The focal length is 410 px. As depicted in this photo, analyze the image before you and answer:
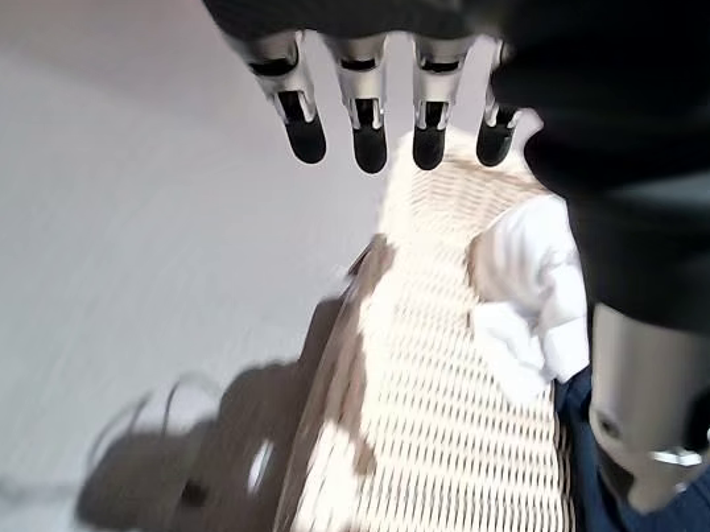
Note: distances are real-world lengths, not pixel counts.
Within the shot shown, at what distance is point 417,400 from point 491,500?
7.2cm

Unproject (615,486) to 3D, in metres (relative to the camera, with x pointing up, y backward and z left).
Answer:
(-0.052, -0.092, -0.061)

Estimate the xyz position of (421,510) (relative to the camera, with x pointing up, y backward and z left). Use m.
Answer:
(-0.138, -0.228, -0.038)

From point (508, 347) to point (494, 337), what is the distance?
12mm

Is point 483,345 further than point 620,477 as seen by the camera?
Yes

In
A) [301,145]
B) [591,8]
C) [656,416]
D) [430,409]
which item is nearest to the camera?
[591,8]

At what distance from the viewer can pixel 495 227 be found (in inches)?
12.43

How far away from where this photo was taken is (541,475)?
25.6 centimetres

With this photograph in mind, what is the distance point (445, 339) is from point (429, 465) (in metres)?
0.09

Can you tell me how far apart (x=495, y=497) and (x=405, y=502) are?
0.195ft

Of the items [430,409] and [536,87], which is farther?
[430,409]

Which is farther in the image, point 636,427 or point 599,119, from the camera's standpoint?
point 636,427

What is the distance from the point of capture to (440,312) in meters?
0.30

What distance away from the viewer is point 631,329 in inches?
2.52

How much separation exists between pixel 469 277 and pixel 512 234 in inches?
1.91

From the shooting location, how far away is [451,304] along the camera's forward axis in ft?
1.02

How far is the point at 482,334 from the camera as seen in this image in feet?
0.97

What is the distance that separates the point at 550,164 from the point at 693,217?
19 mm

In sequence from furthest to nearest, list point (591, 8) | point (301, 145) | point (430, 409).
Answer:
point (430, 409)
point (301, 145)
point (591, 8)

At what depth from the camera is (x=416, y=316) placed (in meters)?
0.29

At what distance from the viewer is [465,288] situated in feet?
1.05

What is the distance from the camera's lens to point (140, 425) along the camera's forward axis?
0.816ft

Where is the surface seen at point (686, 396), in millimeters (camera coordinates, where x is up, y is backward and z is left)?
(-22, -66, -56)
